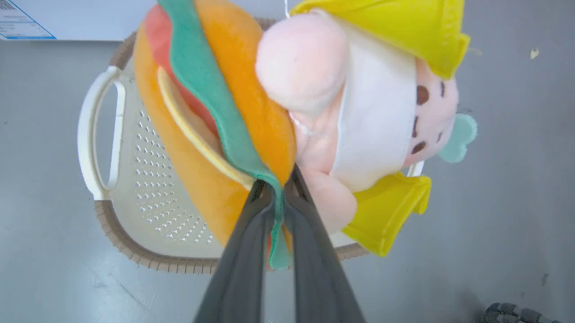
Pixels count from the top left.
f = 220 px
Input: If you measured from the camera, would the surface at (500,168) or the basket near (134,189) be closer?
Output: basket near (134,189)
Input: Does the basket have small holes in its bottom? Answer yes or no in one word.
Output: Yes
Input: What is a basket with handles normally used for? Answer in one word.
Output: Storage
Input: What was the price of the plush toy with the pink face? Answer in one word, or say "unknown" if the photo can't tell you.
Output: Unknown
